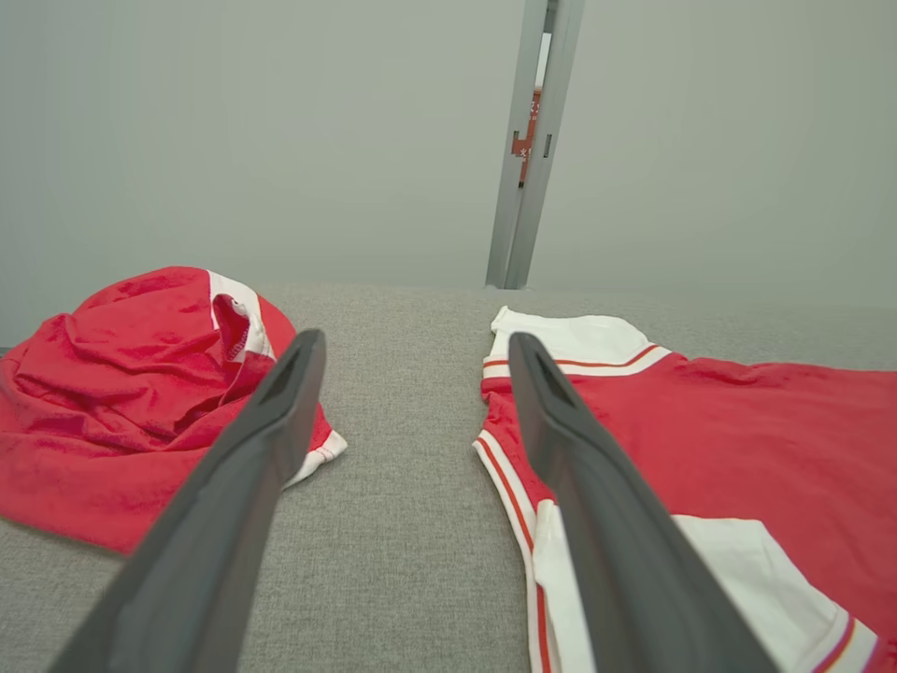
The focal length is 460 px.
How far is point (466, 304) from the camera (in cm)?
45.7
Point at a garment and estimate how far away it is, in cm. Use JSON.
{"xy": [130, 379], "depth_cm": 28.4}
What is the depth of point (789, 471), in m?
0.271
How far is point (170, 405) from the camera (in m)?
0.272
